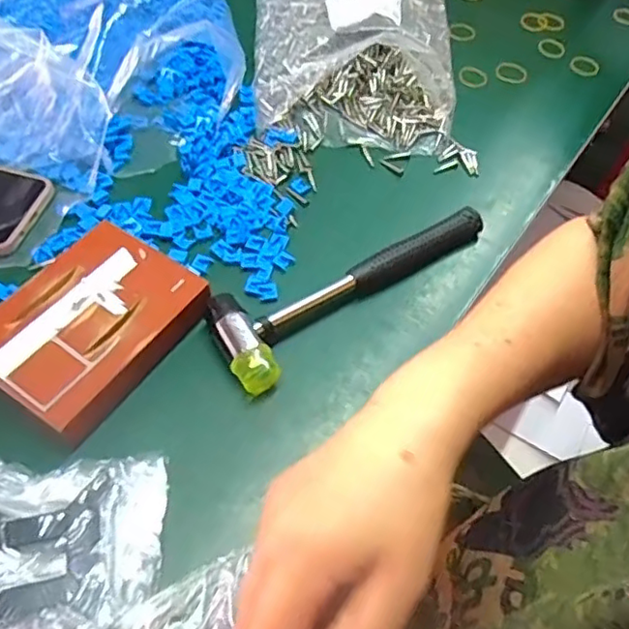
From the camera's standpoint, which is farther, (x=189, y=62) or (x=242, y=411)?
(x=189, y=62)

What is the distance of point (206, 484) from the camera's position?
39.4 centimetres

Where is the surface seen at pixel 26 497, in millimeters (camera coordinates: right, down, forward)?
(-167, 106, 368)

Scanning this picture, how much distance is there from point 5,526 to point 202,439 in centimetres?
11.9

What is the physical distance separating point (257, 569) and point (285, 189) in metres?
0.342

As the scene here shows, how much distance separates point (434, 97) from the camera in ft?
1.966

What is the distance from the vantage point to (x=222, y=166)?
546 mm

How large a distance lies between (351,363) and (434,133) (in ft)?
0.880

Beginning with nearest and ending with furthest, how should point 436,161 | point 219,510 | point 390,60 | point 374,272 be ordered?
point 219,510 → point 374,272 → point 436,161 → point 390,60

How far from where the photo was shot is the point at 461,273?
1.633 ft

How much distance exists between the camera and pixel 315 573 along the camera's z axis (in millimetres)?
265

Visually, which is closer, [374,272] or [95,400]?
[95,400]

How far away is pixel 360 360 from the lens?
45.0cm

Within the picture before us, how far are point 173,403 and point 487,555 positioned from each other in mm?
221

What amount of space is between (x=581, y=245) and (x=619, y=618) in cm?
23.5

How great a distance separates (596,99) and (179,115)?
44.1cm

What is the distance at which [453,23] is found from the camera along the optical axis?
0.699 metres

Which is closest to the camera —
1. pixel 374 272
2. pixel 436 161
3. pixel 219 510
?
pixel 219 510

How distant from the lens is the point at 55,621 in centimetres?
32.9

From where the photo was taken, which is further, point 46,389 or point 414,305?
point 414,305

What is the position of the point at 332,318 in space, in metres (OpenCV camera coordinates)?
(0.014, 0.003, 0.467)

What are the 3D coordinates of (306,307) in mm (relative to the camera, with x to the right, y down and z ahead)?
(-6, -5, 454)

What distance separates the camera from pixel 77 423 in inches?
15.28
